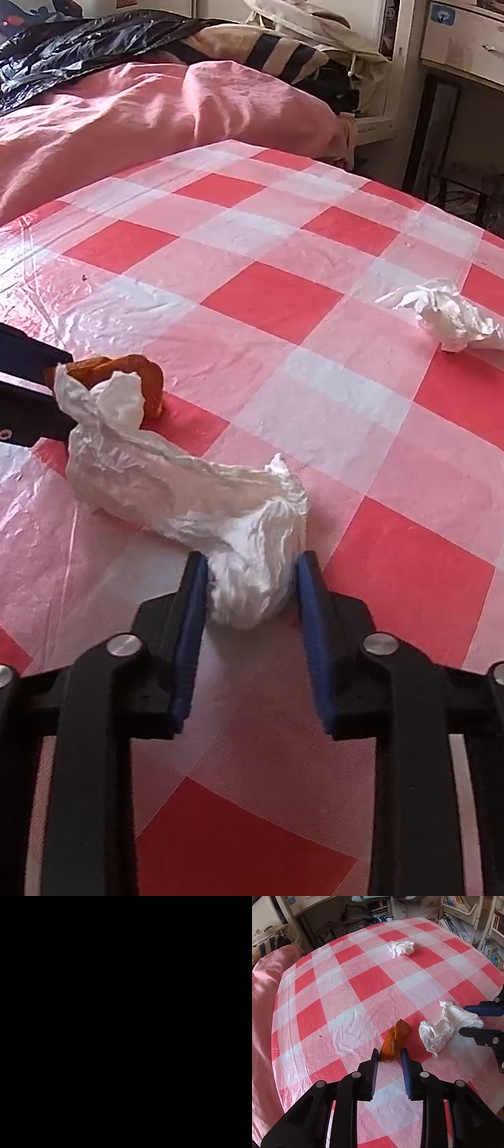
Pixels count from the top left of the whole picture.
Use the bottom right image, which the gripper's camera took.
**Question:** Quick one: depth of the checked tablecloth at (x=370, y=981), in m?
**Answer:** 0.178 m.

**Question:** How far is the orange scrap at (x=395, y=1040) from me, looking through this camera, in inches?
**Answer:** 4.6 in.

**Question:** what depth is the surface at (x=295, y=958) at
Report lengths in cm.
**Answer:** 35.7 cm.

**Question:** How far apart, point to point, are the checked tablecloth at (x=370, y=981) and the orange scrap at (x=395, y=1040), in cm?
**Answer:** 10.5 cm.

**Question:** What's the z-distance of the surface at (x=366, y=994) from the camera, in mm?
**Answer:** 169 mm.

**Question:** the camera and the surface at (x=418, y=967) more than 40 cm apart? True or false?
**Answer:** False.

